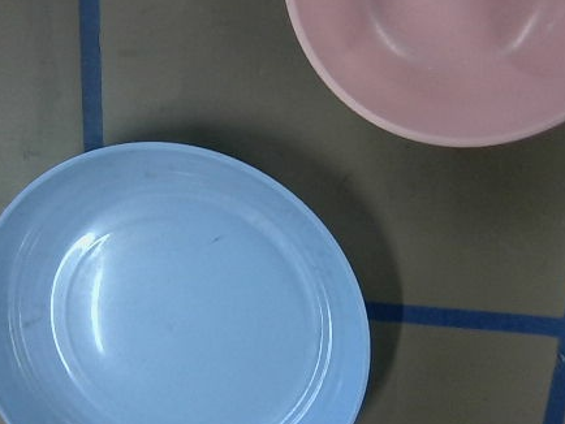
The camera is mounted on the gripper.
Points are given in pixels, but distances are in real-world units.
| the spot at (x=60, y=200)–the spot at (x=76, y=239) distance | 2.3 cm |
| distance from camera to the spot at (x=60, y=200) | 28.8 cm |
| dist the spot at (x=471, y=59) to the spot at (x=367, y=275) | 11.0 cm |
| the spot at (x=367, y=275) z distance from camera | 30.1 cm |
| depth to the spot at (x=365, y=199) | 29.2 cm |
